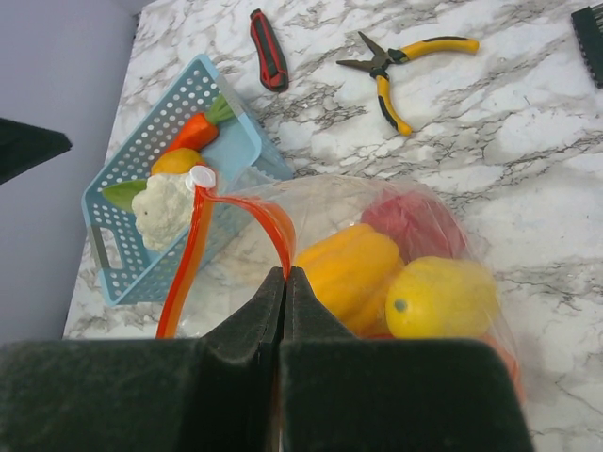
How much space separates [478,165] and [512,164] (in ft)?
0.094

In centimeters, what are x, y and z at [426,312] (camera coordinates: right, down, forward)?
(7.3, 5.0, 22.1)

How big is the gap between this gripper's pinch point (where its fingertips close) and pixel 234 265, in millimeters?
346

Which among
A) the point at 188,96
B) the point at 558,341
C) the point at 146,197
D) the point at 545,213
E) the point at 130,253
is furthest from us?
the point at 130,253

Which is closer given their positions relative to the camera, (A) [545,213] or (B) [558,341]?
(B) [558,341]

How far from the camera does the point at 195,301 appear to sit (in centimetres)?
50.5

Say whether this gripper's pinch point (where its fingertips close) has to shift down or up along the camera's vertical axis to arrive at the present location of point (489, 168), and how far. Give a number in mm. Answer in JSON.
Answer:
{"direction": "up", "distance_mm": 75}

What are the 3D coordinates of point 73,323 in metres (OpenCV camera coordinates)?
(-0.415, 0.172, 0.657)

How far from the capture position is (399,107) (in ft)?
1.330

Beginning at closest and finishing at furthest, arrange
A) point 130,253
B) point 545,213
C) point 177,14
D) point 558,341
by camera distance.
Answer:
point 558,341 → point 545,213 → point 130,253 → point 177,14

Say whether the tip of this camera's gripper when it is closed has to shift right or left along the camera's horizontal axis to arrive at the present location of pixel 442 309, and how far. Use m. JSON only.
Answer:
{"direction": "right", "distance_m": 0.090}

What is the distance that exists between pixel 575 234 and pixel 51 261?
80.7 cm

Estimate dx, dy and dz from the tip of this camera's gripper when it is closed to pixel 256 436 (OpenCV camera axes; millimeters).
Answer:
(-3, 19, -80)

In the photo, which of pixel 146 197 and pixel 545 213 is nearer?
pixel 545 213

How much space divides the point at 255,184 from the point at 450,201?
0.203 meters

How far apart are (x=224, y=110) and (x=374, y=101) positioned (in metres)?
0.215

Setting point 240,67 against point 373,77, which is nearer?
point 373,77

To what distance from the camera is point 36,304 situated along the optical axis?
675 mm

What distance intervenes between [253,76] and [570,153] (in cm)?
41.1

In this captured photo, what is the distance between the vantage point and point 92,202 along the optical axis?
556mm

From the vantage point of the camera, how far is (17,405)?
1.26 inches

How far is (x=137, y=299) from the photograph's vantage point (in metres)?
0.480

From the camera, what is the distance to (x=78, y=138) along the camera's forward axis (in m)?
0.731

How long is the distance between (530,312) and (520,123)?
16.9 centimetres

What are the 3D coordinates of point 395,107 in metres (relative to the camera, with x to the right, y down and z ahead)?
(0.101, -0.133, 0.408)

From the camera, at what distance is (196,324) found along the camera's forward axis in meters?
0.496

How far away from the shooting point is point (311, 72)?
1.592 ft
